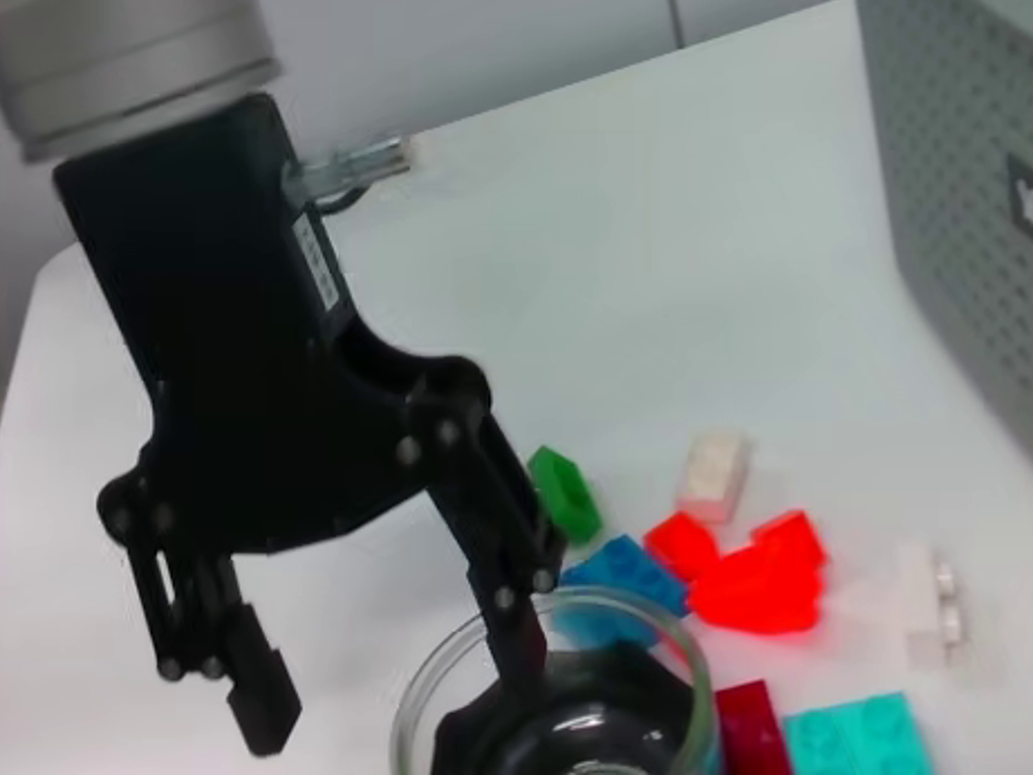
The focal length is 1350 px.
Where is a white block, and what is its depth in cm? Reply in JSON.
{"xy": [715, 471], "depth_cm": 42.1}
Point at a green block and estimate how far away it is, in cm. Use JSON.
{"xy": [561, 484], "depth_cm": 42.5}
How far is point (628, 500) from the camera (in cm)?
43.5
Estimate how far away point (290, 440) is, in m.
0.29
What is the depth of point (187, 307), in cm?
28.3
